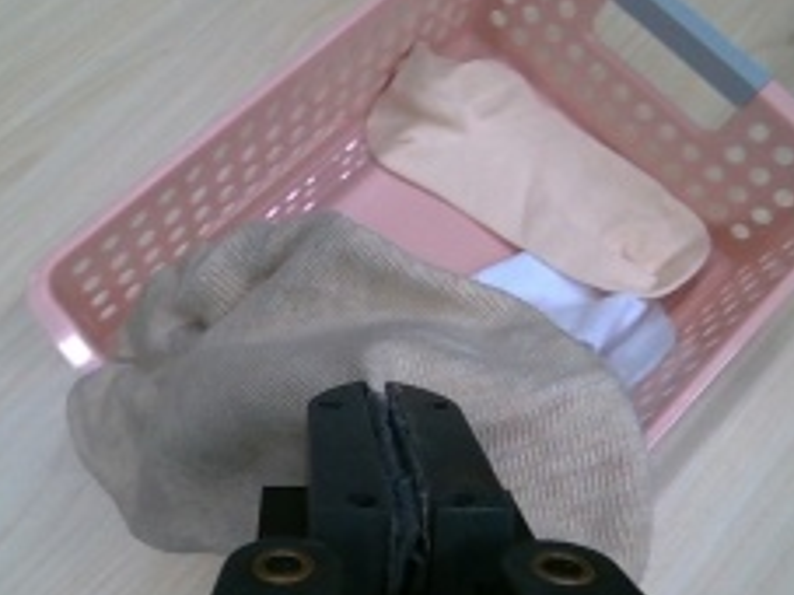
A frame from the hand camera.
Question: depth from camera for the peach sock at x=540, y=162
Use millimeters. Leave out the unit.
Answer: 396

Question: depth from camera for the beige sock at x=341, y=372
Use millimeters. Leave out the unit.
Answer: 132

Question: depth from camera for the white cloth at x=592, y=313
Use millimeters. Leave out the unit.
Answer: 354

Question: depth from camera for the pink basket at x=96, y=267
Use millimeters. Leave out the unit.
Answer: 309

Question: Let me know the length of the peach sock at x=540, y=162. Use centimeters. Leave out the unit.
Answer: 17.8

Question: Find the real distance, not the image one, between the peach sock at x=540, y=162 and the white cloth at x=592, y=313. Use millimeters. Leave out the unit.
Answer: 95

